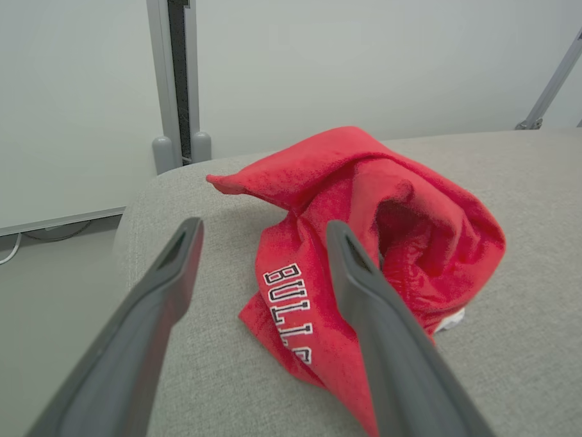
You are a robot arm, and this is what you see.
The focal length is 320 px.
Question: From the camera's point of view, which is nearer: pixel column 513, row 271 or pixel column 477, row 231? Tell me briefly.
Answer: It looks like pixel column 477, row 231 is nearer.

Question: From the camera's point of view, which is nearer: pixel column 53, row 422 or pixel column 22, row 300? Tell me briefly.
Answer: It looks like pixel column 53, row 422 is nearer.

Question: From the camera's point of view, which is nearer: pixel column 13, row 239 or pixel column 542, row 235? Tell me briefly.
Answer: It looks like pixel column 542, row 235 is nearer.

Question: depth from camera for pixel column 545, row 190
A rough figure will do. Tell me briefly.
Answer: Its depth is about 36 cm.

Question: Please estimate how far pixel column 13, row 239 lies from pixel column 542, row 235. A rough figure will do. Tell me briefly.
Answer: Approximately 93 cm.

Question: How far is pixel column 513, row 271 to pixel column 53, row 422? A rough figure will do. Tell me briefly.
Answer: About 31 cm, straight-line.

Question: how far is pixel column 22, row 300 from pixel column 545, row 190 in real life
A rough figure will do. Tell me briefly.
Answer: Roughly 85 cm.

